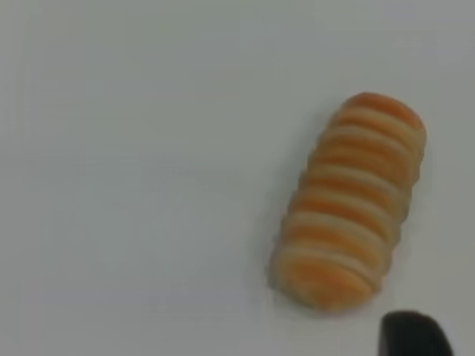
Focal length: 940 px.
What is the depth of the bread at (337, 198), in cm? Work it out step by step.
Physical size: about 6.3 cm
Edges: (297, 184), (403, 221)
Apparent size = sqrt((403 - 297)^2 + (221 - 184)^2) = 112 px
Depth = focal length * physical size / apparent size = 940 * 6.3 / 112 = 52.9 cm
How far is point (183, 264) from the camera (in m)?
0.531
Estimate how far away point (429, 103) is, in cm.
62.2
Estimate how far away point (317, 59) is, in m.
0.635
